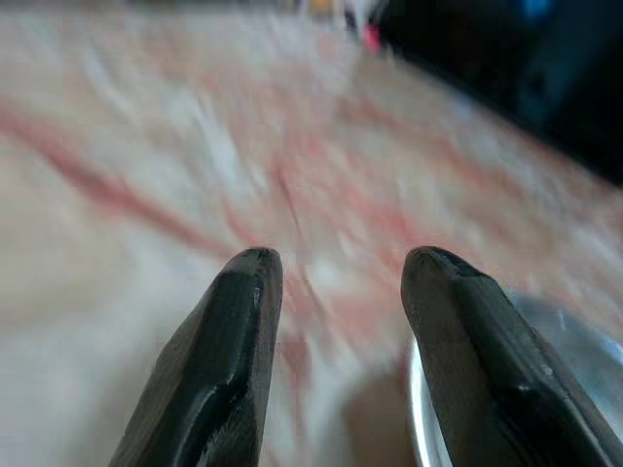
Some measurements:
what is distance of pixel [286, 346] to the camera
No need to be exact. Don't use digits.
Eighteen centimetres.

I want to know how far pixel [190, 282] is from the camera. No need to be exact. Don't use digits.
Eighteen centimetres.

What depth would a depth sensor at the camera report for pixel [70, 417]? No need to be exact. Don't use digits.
Twelve centimetres.

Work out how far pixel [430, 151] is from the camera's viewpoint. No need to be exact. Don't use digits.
Forty-seven centimetres.

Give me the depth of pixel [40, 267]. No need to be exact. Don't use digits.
Sixteen centimetres.

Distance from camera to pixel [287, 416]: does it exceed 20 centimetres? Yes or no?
No.

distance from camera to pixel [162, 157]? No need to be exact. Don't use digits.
Twenty-four centimetres.

